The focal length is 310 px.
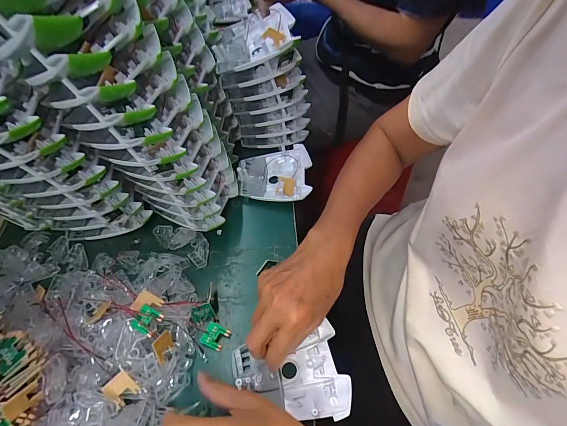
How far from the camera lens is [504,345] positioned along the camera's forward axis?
0.884 ft

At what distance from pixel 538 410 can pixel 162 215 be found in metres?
0.448

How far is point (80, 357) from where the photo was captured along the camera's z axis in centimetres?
29.7

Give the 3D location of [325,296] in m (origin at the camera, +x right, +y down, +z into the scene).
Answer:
(0.039, 0.078, 0.288)

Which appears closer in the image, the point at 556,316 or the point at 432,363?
the point at 556,316

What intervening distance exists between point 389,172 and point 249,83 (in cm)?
21.1

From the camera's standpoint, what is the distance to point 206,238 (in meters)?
0.407

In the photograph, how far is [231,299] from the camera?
36.7 cm

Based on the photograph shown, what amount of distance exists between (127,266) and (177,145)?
0.580 feet

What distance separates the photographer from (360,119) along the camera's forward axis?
815 millimetres

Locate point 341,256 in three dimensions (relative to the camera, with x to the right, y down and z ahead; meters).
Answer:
(0.060, 0.044, 0.315)

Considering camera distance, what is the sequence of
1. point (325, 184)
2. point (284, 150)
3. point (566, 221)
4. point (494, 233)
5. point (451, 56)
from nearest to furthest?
1. point (566, 221)
2. point (494, 233)
3. point (451, 56)
4. point (284, 150)
5. point (325, 184)

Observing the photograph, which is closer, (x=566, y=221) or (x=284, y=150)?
(x=566, y=221)

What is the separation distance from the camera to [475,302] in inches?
12.59

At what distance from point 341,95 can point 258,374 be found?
678 mm

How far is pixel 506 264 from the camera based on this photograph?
270 millimetres

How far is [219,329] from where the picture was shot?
0.337 m

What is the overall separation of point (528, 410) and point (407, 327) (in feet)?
0.423

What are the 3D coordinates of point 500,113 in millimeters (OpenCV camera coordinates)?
(182, -83, 256)

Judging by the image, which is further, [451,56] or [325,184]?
[325,184]

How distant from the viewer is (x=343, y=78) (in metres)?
0.759

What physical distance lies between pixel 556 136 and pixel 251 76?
0.328 meters

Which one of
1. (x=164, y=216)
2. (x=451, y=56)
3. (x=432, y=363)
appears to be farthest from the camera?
(x=164, y=216)
